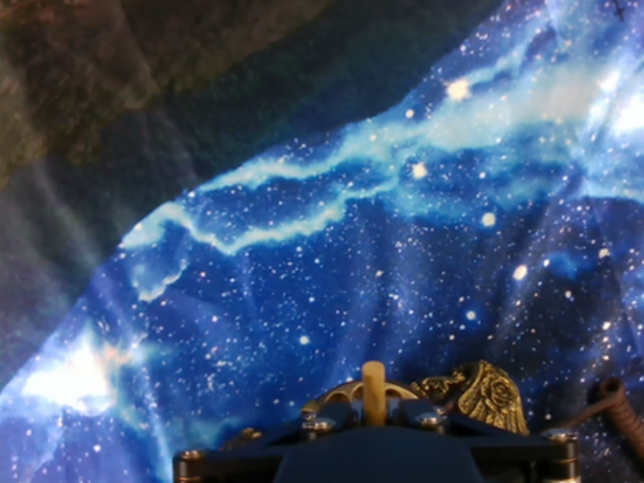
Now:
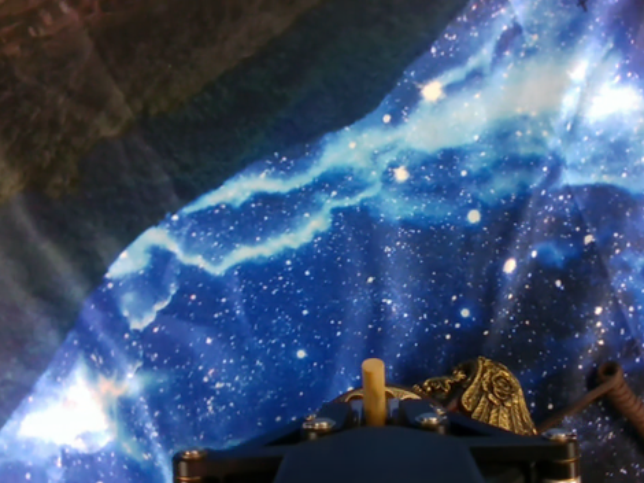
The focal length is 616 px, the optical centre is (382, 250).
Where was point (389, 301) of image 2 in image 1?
[396, 296]
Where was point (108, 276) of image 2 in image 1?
[122, 246]
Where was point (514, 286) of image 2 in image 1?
[523, 293]
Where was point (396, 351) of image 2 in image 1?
[398, 347]
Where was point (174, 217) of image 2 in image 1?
[191, 194]
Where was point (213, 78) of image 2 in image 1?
[239, 59]
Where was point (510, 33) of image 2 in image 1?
[543, 37]
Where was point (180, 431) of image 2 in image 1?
[178, 404]
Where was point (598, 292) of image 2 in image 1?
[608, 307]
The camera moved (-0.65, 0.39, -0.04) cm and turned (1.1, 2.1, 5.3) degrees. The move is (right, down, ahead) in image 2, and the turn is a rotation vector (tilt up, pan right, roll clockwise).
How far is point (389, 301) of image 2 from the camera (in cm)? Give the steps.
Same point in image 1: (396, 296)
Lens distortion: small
Corrected for the turn = (396, 296) rotated by (-1.1, -2.1, -5.3) degrees = (378, 307)
Disparity in x = 378 - 389 = -11 px
Pixels from centre = 378 - 382 = -4 px
Depth = (focal length * move right - pixels from centre * move ahead) / disparity = (616 * (-0.65) - (-4) * (-0.04)) / (-11) = (-400.4 - 0.16) / (-11) = -400.56 / (-11) = 36.4 cm
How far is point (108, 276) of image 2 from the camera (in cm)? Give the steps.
Same point in image 1: (122, 246)
Lens distortion: small
Corrected for the turn = (122, 246) rotated by (-1.1, -2.1, -5.3) degrees = (96, 283)
Disparity in x = 96 - 108 = -12 px
Pixels from centre = 96 - 382 = -286 px
Depth = (focal length * move right - pixels from centre * move ahead) / disparity = (616 * (-0.65) - (-286) * (-0.04)) / (-12) = (-400.4 - 11.44) / (-12) = -411.84 / (-12) = 34.3 cm
